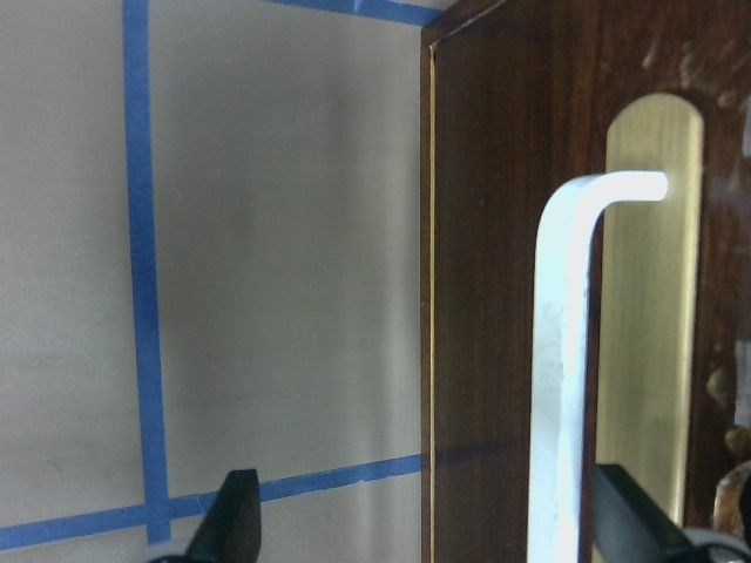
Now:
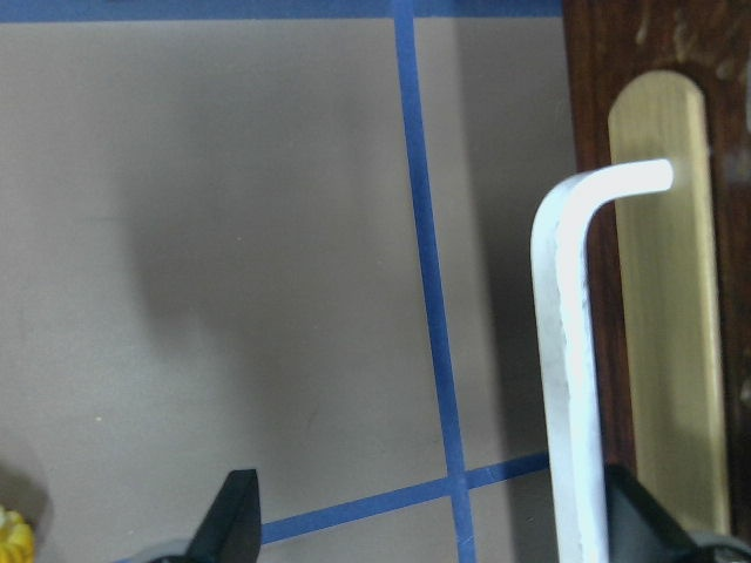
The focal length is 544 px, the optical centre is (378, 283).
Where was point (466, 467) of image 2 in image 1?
[170, 494]
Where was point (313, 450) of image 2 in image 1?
out of view
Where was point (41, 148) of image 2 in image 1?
out of view
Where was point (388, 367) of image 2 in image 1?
[77, 374]
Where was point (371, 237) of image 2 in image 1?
[67, 222]
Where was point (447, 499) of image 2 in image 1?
[142, 528]
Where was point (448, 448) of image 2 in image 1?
[148, 472]
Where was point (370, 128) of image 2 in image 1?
[78, 96]
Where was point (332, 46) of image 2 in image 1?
out of view
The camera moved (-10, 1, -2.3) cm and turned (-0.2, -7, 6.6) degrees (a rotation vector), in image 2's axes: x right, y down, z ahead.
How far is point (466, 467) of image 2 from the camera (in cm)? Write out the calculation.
Same point in image 1: (170, 494)
Lens distortion: small
With the camera's turn undone = (170, 494) rotated by (0.2, 7, -6.6) degrees = (267, 502)
Parallax in x = 267 - 466 = -199 px
Pixels from centre = 267 - 378 = -111 px
Depth = (focal length * move right - pixels from centre * move ahead) / parallax = (544 * (-10) - (-111) * (-2.3)) / (-199) = (-5440 - 255.3) / (-199) = -5695.3 / (-199) = 28.6 cm
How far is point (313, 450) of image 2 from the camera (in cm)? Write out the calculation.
Same point in image 1: out of view, so can't triangulate
Estimated depth ~ 26.3 cm
